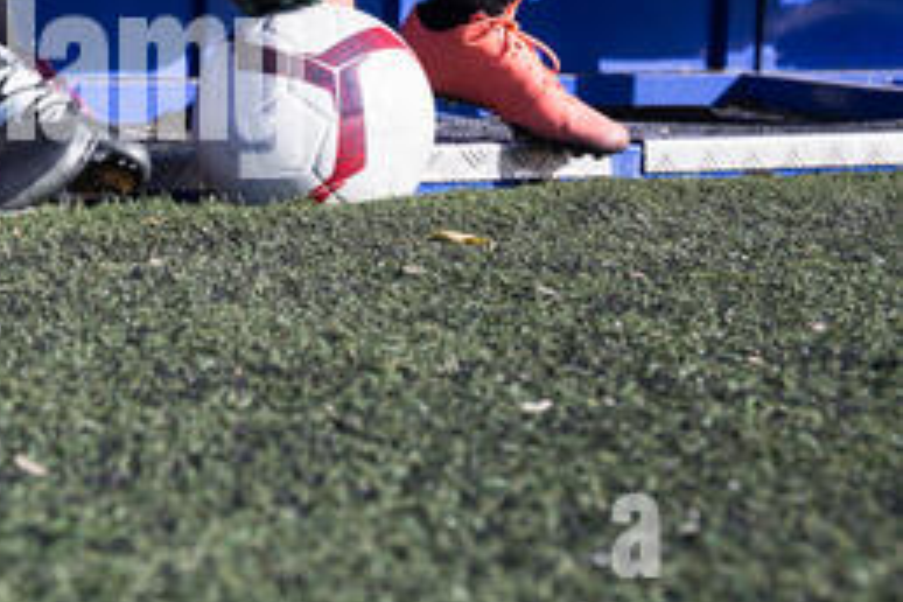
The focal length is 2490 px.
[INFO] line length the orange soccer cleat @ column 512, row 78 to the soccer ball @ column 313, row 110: 0.30 meters.
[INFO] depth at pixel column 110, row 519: 1.52 meters.
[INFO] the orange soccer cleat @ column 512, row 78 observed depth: 2.51 meters.
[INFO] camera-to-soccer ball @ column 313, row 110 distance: 2.30 meters.
